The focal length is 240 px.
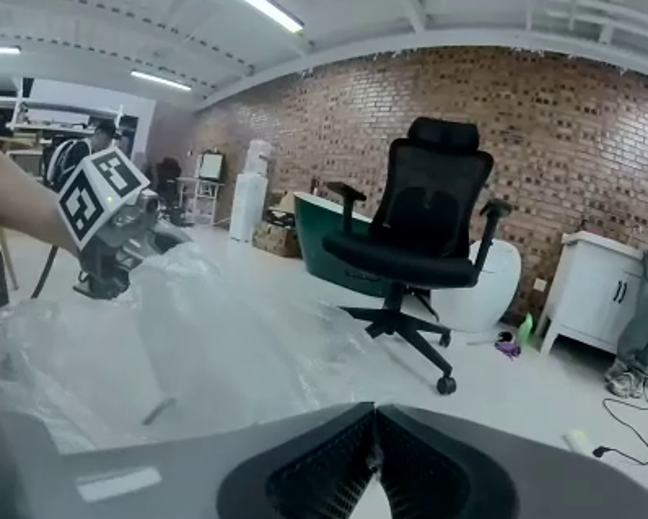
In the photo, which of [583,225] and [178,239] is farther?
[583,225]

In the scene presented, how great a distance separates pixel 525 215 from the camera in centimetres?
147.7

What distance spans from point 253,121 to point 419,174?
353.5 centimetres

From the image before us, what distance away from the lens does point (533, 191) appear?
1433 millimetres

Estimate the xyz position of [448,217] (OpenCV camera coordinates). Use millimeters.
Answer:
(551, -204, 1013)

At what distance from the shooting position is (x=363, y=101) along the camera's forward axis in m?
2.434

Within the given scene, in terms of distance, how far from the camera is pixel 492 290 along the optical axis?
1211 mm

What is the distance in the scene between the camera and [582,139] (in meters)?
1.153

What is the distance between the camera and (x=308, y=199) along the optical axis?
6.777ft

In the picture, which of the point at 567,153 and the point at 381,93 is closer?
the point at 567,153

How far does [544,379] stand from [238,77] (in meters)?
5.856

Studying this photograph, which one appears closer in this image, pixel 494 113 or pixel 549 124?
pixel 549 124

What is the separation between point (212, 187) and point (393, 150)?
3813mm

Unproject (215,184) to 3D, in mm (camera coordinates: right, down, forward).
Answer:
(-1843, -1267, 4127)

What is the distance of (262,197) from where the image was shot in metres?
3.249

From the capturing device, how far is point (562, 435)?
440mm

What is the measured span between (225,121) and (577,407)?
569.2cm
